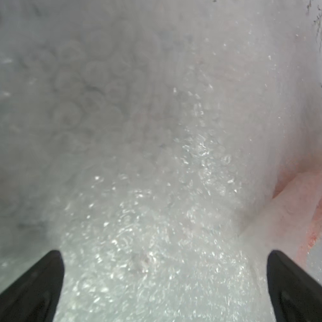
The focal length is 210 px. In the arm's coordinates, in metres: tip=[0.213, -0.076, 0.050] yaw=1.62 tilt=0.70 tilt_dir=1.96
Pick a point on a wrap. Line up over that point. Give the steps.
Wrap: pixel (164, 253)
Spot straight below the gripper: (128, 218)
Gap right in the image ≈ 0.025 m
Gap up in the image ≈ -0.036 m
Image right, in the arm's axes = (cos(yaw), sin(yaw)) = (cos(1.62), sin(1.62)) = (-0.049, 0.999)
Image up, in the arm's axes = (-sin(yaw), cos(yaw)) = (-0.999, -0.049)
Move = gap right × image right + gap up × image up = 0.025 × (-0.049, 0.999) + (-0.036) × (-0.999, -0.049) = (0.035, 0.027) m
Goal = tip + move = (0.213, -0.076) + (0.035, 0.027) = (0.248, -0.049) m
Length of the move = √(0.035² + 0.027²) = 0.044 m
Lined up already (within 0.02 m)? 0.044 ≥ 0.02, so no
